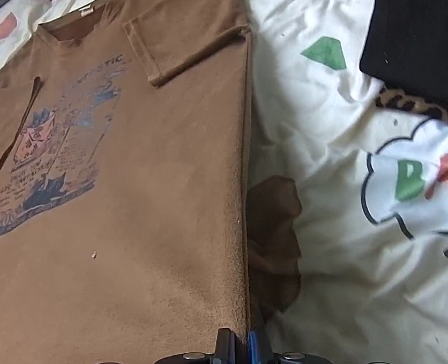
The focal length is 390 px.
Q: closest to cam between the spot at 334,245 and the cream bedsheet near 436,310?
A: the cream bedsheet near 436,310
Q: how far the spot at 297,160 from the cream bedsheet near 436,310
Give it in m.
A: approx. 0.179 metres
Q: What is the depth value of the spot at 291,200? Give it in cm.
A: approx. 34.5 centimetres
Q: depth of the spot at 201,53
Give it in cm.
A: approx. 43.9 centimetres
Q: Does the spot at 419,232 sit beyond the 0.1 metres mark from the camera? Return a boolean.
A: true
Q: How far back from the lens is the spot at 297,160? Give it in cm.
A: approx. 36.1 centimetres
